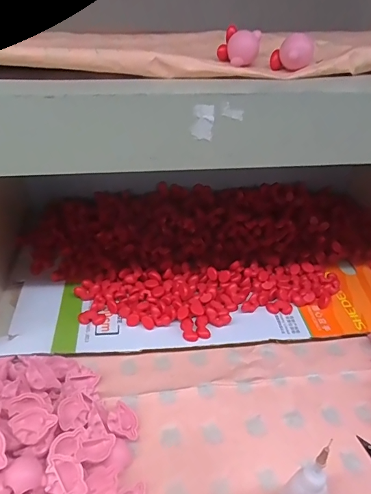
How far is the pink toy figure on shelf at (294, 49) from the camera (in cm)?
34.4
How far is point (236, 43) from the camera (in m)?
0.35
